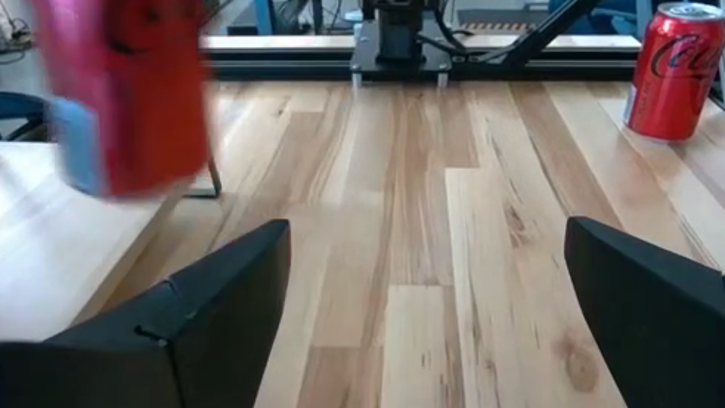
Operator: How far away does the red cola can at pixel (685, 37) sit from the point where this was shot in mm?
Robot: ~416 mm
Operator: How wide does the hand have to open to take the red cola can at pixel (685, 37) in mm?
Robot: ~69 mm
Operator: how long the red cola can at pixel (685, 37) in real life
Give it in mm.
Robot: ~126 mm
